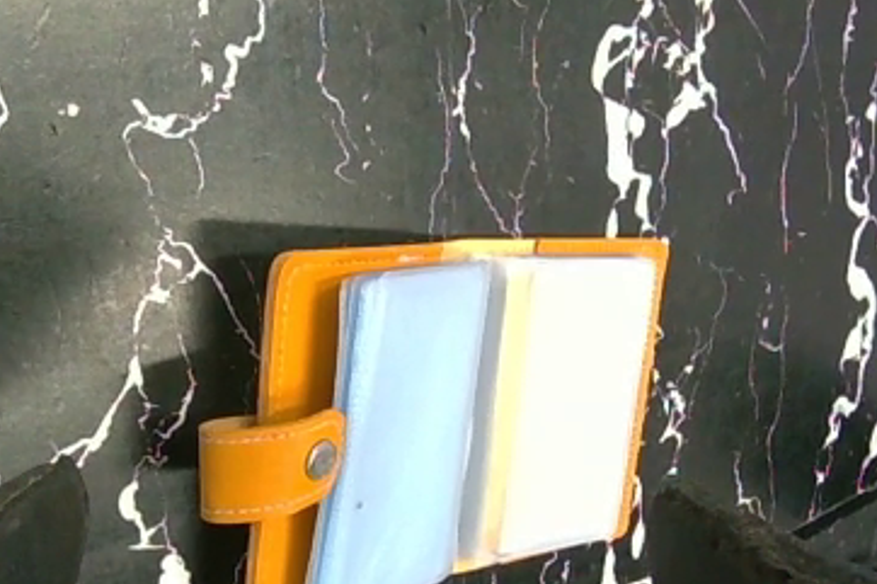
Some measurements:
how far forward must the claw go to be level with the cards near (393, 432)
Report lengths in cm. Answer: 5.8 cm
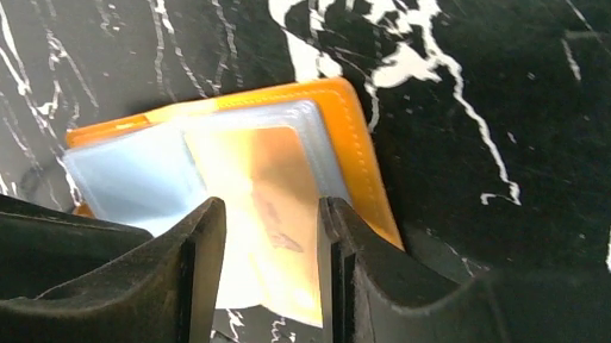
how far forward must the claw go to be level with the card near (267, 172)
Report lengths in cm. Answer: 1.5 cm
